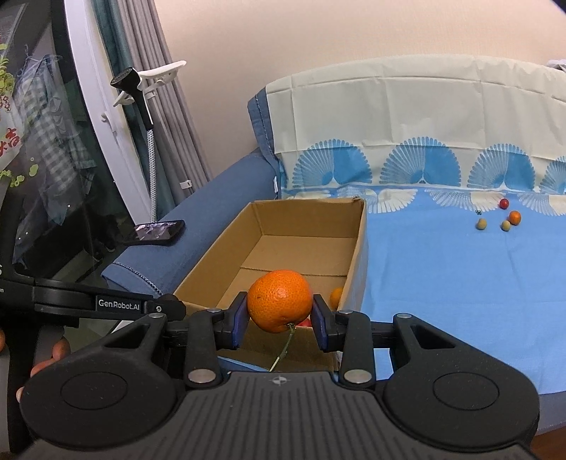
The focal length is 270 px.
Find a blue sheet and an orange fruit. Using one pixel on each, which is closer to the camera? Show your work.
Blue sheet: pixel (492, 286), depth ≈ 39.4 cm
Orange fruit: pixel (279, 299), depth ≈ 12.1 cm
Comparison: 12.1 < 39.4
Closer to the camera: orange fruit
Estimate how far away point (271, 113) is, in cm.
84.9
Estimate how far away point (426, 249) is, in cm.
54.2
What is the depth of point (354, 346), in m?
0.073
